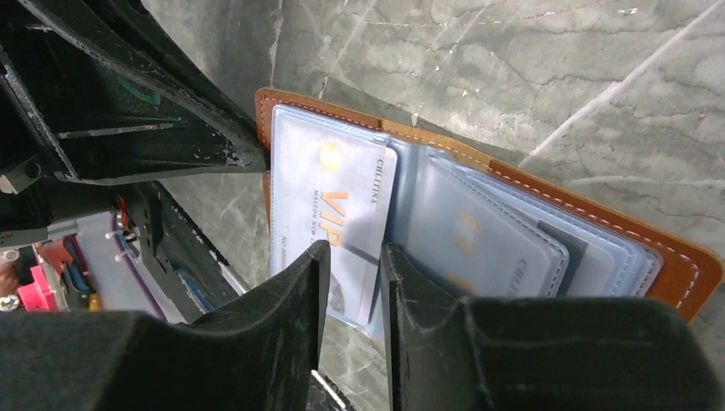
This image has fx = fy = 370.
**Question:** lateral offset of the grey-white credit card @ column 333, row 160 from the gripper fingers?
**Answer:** 0.8 cm left

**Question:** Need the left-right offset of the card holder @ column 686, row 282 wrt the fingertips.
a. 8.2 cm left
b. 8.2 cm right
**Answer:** b

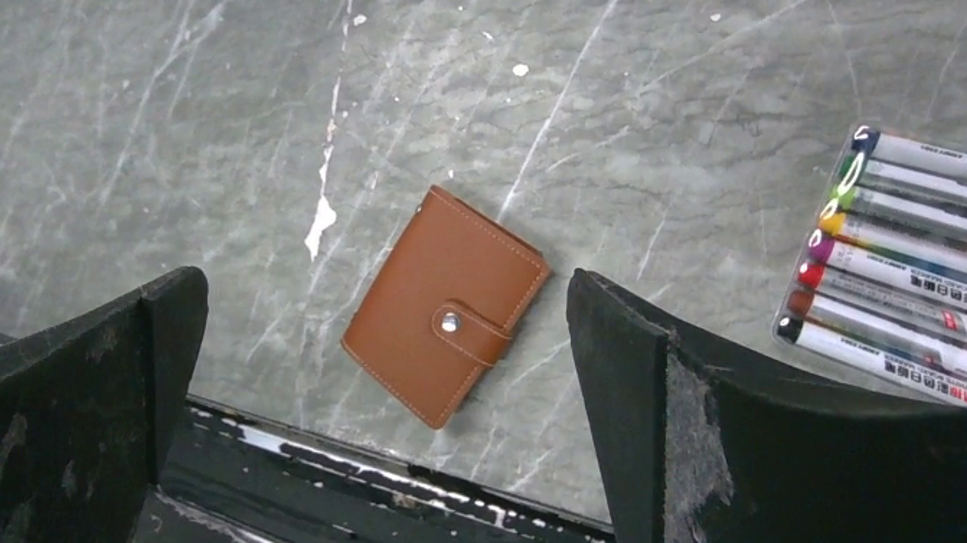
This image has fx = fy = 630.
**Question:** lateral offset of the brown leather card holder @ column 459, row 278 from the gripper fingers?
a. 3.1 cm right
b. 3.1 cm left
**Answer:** a

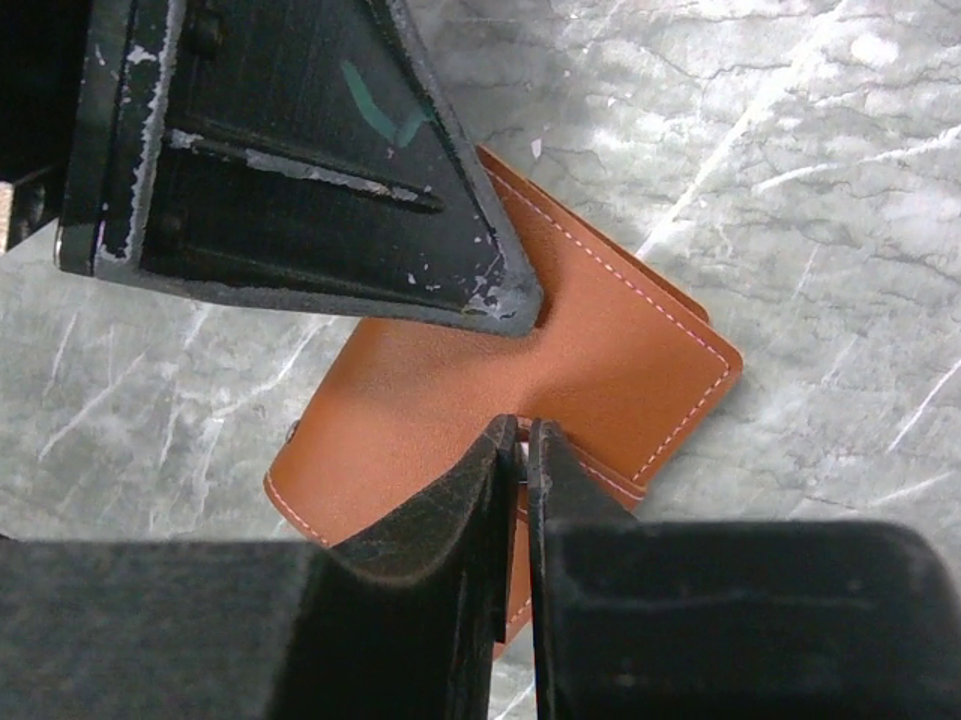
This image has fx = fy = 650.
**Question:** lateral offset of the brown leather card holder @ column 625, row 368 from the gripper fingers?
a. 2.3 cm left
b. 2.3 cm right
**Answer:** b

